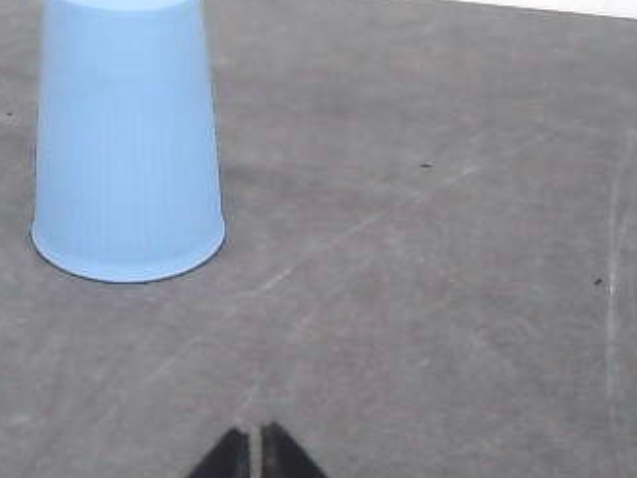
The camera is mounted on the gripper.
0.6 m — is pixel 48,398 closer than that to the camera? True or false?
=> True.
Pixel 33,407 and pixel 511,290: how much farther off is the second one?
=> 0.087 m.
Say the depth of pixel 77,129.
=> 0.319 m.
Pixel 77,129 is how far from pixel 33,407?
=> 0.104 m.
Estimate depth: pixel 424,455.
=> 0.284 m.
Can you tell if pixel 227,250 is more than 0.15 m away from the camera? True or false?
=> True.
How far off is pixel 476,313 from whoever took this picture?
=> 0.354 m.
